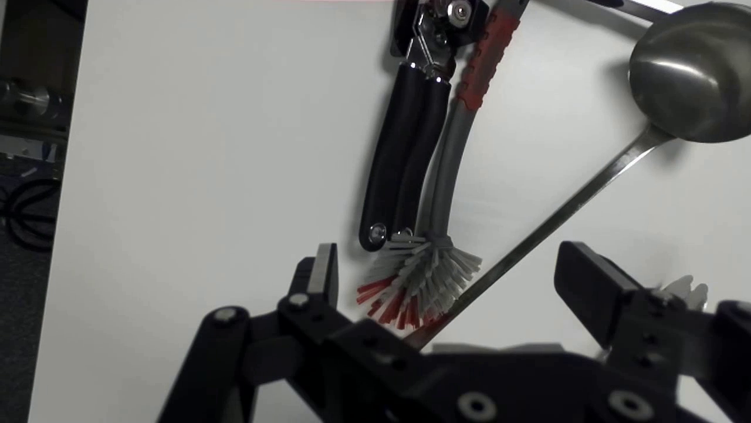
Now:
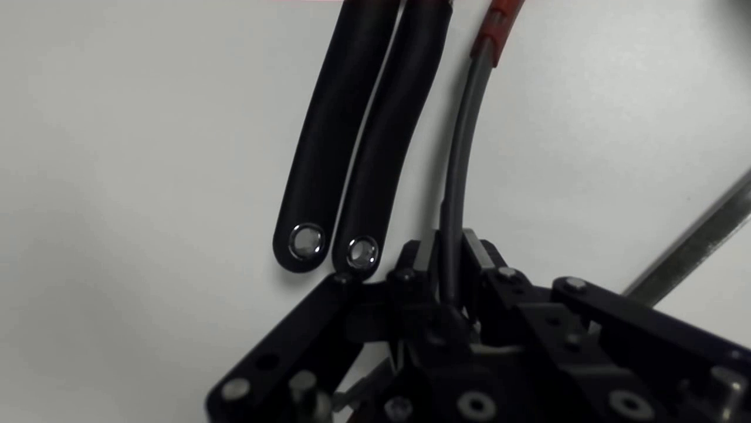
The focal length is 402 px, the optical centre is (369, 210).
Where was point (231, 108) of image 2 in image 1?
[302, 152]
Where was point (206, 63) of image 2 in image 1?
[280, 121]
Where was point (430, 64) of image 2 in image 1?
[439, 125]
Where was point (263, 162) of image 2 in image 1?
[329, 186]
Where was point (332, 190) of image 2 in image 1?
[391, 204]
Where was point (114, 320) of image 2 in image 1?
[233, 301]
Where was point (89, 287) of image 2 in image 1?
[210, 281]
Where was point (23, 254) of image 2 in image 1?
[152, 264]
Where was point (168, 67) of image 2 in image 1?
[251, 125]
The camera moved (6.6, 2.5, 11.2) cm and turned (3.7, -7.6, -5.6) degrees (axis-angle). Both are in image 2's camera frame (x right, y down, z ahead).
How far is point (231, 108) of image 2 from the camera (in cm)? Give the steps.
Same point in image 1: (302, 152)
Lens distortion: small
Without the rotation = (302, 152) rotated by (-3.7, 7.6, 5.6) degrees = (361, 175)
Parallax in x = 361 - 231 = 130 px
Pixels from centre = 361 - 369 = -8 px
Depth = (focal length * move right - pixels from centre * move ahead) / parallax = (402 * 6.6 - (-8) * 11.2) / 130 = (2653.2 - (-89.6)) / 130 = 2742.8 / 130 = 21.1 cm
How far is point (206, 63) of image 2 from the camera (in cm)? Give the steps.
Same point in image 1: (280, 121)
Lens distortion: small
Without the rotation = (280, 121) rotated by (-3.7, 7.6, 5.6) degrees = (343, 144)
Parallax in x = 343 - 206 = 137 px
Pixels from centre = 343 - 369 = -26 px
Depth = (focal length * move right - pixels from centre * move ahead) / parallax = (402 * 6.6 - (-26) * 11.2) / 137 = (2653.2 - (-291.2)) / 137 = 2944.4 / 137 = 21.5 cm
